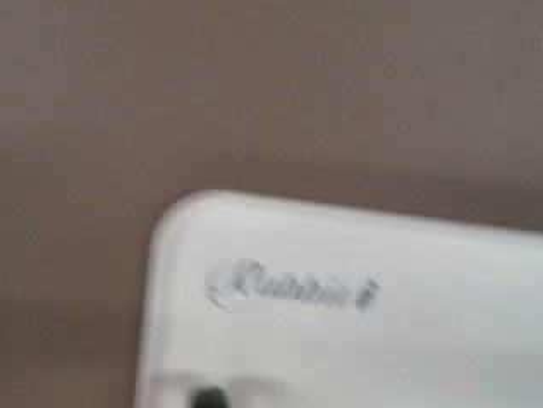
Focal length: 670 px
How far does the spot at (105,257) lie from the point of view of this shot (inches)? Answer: That's 13.7 in.
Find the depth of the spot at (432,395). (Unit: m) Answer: Looks like 0.357 m.
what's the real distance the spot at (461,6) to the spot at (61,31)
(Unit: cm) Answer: About 19.3 cm apart.
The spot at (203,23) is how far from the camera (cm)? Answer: Close to 33.4 cm.
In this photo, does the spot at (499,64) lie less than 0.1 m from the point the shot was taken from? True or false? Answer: false
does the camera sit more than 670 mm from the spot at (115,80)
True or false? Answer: false
